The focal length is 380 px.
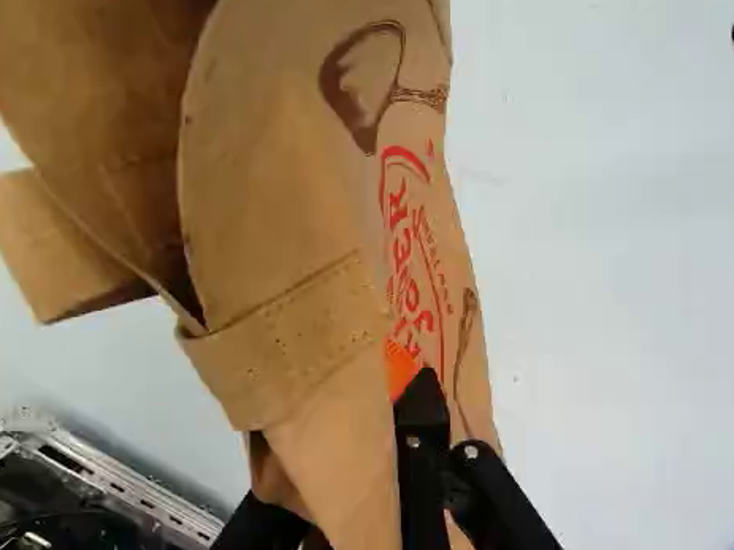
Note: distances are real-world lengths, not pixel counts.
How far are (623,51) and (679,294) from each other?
1.559ft

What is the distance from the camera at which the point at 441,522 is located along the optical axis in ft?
0.32

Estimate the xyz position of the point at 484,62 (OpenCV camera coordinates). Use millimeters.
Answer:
(194, -351, 635)

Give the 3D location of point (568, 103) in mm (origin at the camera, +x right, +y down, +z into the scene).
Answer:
(352, -299, 657)

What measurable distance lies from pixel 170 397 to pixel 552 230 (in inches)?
28.78

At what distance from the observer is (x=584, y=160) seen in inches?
26.51

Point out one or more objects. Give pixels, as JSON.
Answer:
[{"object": "bag", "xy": [303, 202]}]

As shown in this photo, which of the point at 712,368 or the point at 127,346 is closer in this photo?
the point at 127,346

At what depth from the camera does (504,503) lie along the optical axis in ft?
0.33

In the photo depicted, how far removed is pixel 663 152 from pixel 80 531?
44.54 inches

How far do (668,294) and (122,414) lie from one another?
1.04 m

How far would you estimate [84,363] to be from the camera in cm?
62.6

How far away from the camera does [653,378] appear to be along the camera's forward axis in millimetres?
748

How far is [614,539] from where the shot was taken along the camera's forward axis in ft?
2.58

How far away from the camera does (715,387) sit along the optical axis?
0.77 metres

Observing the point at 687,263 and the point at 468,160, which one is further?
the point at 687,263

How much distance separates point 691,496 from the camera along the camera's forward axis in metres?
0.80

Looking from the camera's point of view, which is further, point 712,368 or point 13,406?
point 712,368
